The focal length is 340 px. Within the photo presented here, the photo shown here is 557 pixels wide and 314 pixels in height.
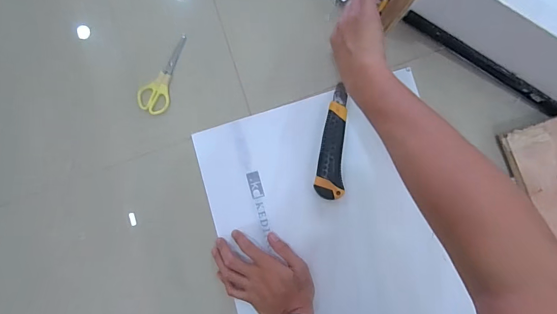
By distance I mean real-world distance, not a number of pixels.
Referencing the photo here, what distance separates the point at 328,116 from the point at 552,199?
295 millimetres

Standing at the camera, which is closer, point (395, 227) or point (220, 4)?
point (395, 227)

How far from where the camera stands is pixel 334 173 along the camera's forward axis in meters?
0.465

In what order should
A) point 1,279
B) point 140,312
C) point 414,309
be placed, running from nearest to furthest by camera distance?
point 414,309
point 1,279
point 140,312

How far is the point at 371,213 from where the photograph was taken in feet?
1.534

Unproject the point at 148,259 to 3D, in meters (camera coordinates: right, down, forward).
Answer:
(-0.301, 0.238, 0.782)

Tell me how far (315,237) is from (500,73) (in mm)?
323

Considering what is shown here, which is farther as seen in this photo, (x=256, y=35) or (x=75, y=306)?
(x=75, y=306)

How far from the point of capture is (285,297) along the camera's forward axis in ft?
1.477

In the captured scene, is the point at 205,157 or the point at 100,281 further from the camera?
the point at 100,281

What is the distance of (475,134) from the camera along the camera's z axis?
479 millimetres

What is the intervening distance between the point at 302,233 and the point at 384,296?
13.9 cm

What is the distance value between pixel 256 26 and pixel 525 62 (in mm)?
379

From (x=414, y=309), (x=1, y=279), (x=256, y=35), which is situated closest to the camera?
(x=414, y=309)

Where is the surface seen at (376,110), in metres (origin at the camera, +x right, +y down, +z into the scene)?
(0.097, -0.046, 0.336)

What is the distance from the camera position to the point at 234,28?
1.689 ft

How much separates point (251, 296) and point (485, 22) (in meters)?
0.504

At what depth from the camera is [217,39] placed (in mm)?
515

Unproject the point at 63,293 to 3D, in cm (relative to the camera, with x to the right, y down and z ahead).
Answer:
(-41.8, 26.5, 65.3)

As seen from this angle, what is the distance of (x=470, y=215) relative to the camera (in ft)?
0.717

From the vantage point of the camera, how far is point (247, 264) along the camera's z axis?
457mm

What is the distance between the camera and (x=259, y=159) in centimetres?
49.8

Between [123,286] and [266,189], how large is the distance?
1.495 feet
